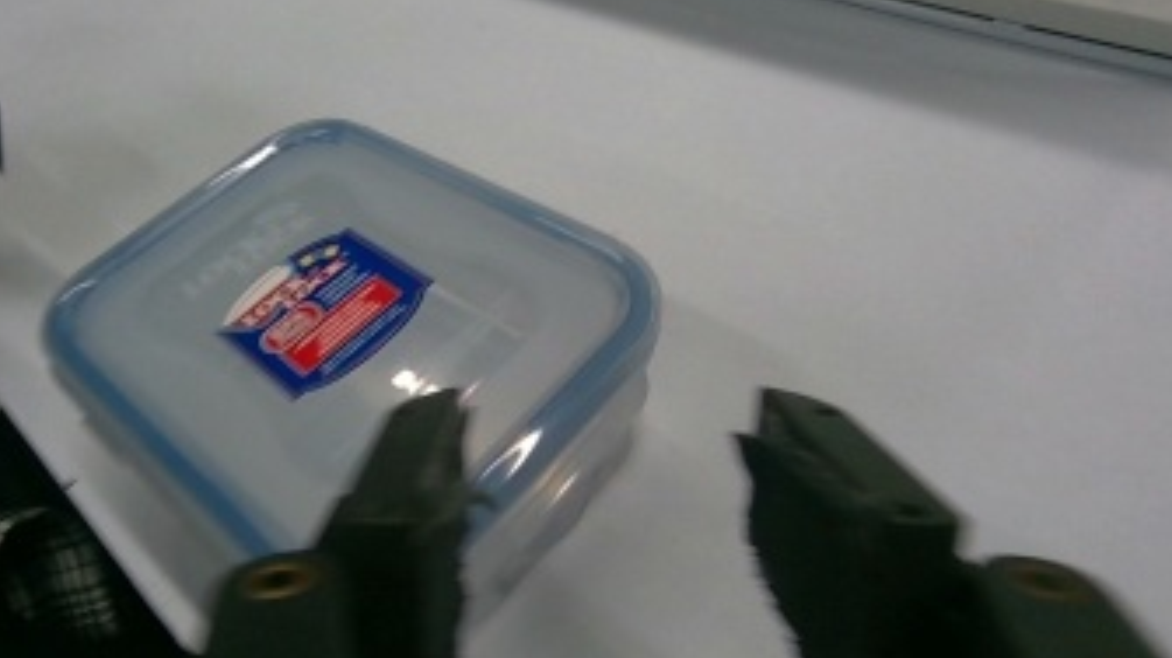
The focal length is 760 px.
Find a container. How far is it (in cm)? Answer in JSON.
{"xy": [348, 330], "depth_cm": 15.3}
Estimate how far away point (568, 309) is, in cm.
14.9
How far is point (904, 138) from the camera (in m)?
0.232
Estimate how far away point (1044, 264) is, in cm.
19.6
